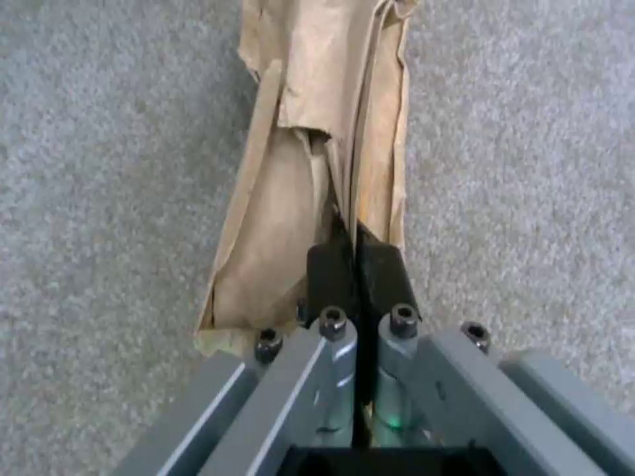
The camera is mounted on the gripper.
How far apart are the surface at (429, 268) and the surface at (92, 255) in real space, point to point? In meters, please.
roughly 0.162 meters
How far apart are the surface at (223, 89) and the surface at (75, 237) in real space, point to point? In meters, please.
roughly 0.085 meters
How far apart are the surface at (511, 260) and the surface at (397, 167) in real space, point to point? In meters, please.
roughly 0.081 meters
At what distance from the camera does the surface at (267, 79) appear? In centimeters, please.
roughly 14.2 centimeters
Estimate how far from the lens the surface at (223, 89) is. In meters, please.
roughly 0.166 meters
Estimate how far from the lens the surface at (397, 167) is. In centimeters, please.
roughly 15.6 centimeters
